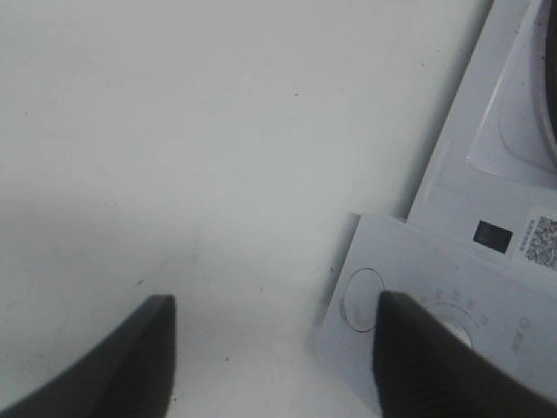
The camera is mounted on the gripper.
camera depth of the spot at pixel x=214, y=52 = 27.7 centimetres
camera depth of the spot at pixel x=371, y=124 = 32.7 centimetres
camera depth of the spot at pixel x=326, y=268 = 34.1 centimetres
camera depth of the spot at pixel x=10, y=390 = 27.8 centimetres
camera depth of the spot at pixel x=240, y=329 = 32.5 centimetres
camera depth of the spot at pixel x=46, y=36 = 24.4 centimetres
